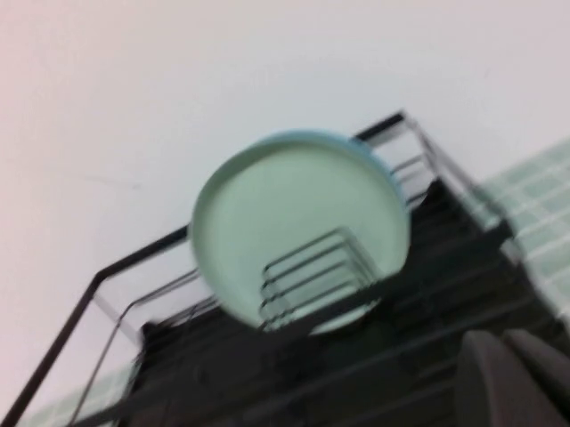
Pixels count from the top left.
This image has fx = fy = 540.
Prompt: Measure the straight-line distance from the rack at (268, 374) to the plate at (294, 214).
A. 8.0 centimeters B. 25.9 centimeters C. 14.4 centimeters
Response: C

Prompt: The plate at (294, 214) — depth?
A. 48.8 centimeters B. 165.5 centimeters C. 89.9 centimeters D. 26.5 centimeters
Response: A

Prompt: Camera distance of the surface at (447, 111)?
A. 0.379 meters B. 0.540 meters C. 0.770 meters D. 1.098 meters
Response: B

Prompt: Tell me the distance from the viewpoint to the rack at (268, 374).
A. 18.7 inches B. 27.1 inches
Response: A

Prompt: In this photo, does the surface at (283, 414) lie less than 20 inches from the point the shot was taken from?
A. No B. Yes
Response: B

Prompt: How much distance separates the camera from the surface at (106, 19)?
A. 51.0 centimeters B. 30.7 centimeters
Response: A

